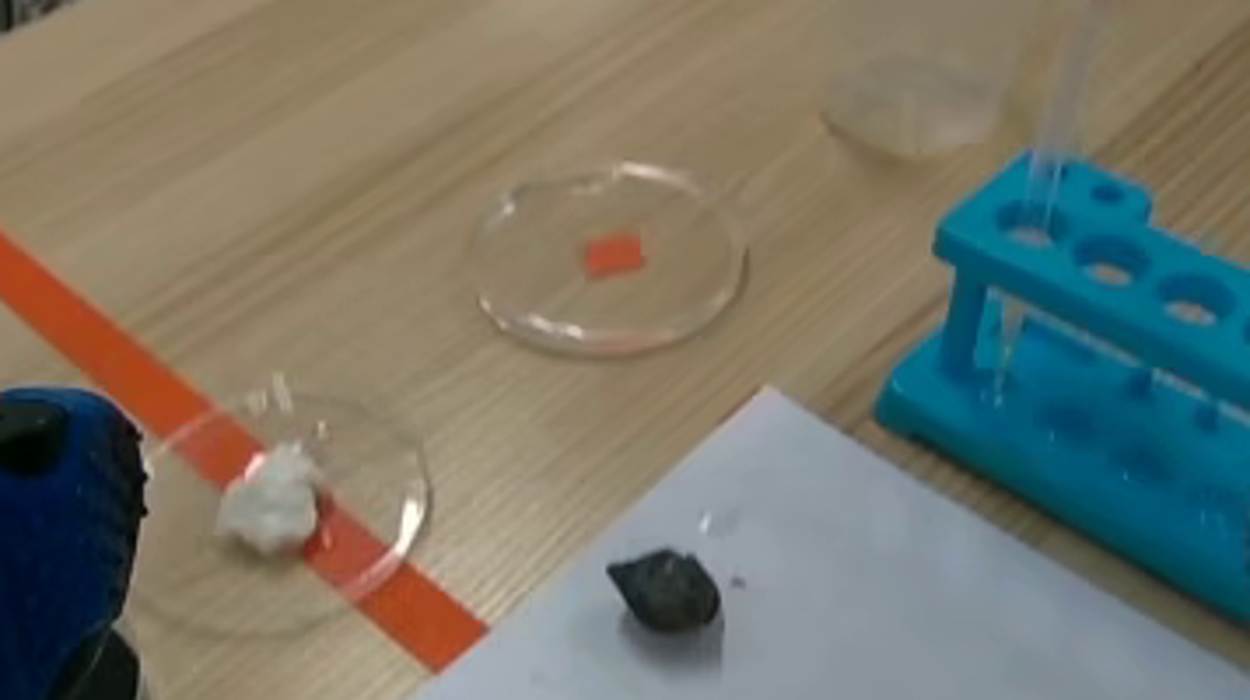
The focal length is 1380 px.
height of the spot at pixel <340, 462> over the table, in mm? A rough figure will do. Its height is 0 millimetres.
